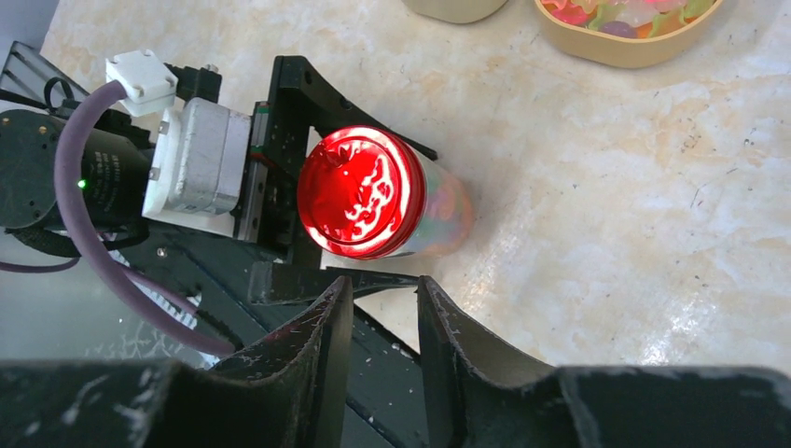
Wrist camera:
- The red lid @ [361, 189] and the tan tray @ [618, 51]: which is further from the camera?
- The tan tray is further away.
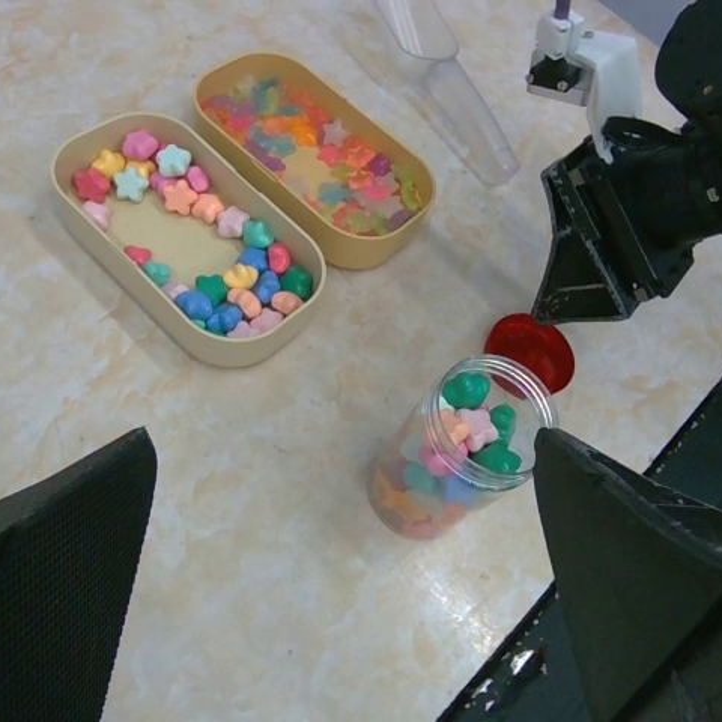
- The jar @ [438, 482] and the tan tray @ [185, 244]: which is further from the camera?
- The tan tray is further away.
